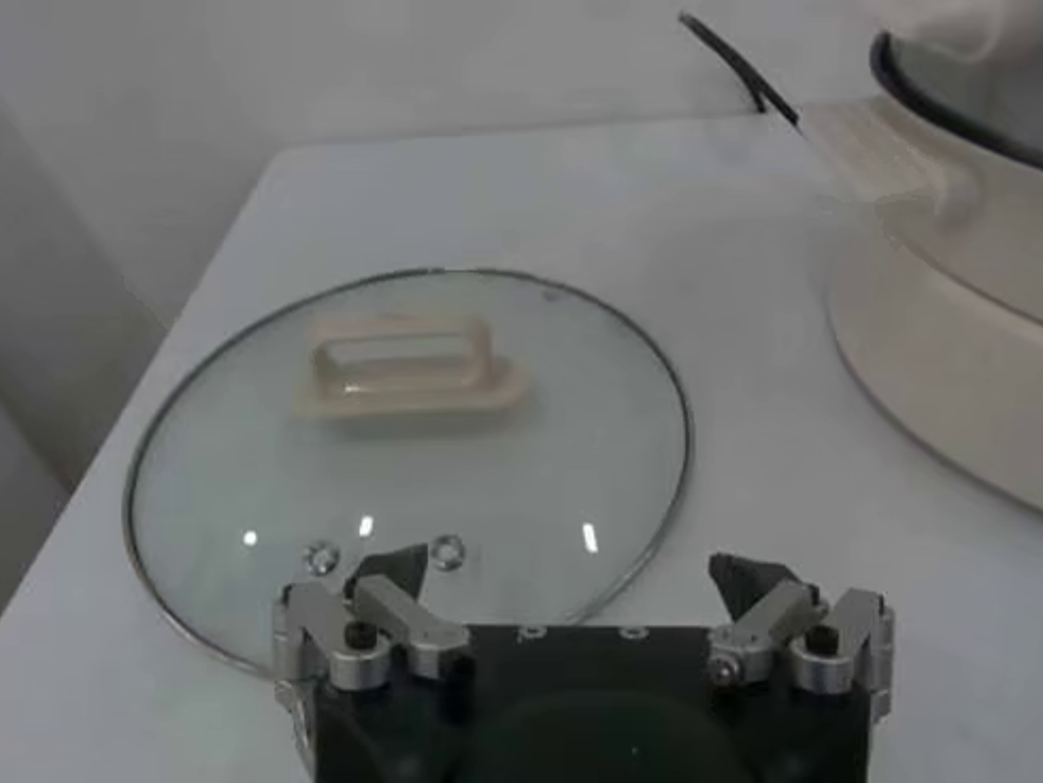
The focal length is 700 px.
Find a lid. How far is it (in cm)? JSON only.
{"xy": [448, 411], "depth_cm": 35.2}
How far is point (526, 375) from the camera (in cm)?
33.3
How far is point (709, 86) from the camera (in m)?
0.61
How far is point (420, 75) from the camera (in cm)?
59.2
